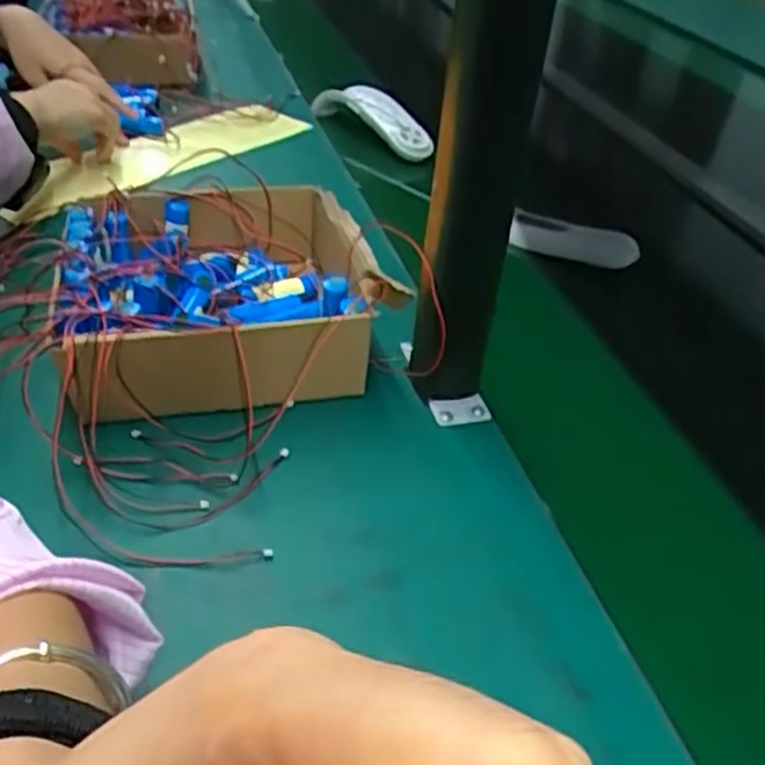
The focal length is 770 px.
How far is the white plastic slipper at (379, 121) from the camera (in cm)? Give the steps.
Opposite edges: (318, 94), (433, 151)
Real span parallel to the image plane ≈ 15.4 cm
Span in pixels = √((433 − 318)² + (151 − 94)²) = 128 px
Depth = focal length × real span / span in pixels = 770 × 15.4 / 128 = 92.6 cm
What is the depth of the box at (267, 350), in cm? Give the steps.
Opposite edges: (73, 341), (370, 328)
Real span parallel to the image plane ≈ 22.0 cm
Span in pixels = √((370 − 73)² + (341 − 328)²) = 297 px
Depth = focal length × real span / span in pixels = 770 × 22.0 / 297 = 57.0 cm
